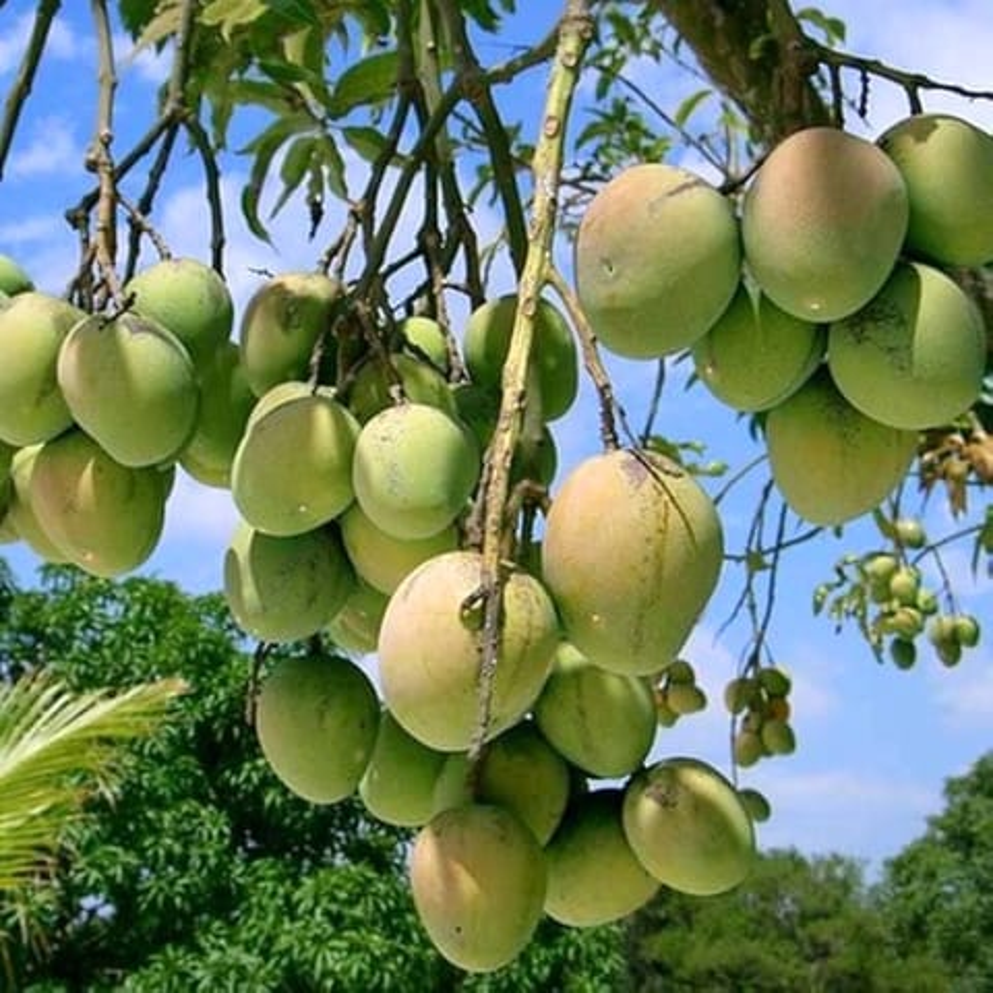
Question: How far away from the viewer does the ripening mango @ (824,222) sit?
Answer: Approx. 1.42m.

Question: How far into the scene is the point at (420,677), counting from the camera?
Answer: Approx. 1.37m.

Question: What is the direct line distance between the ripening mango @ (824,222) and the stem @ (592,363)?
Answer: Approx. 0.13m.

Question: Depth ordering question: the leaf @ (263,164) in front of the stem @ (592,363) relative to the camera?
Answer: No.

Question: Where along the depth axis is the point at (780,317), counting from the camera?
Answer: Approx. 1.46m.

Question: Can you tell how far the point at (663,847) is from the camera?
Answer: Approx. 1.49m.

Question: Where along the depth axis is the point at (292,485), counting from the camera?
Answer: Approx. 1.54m.

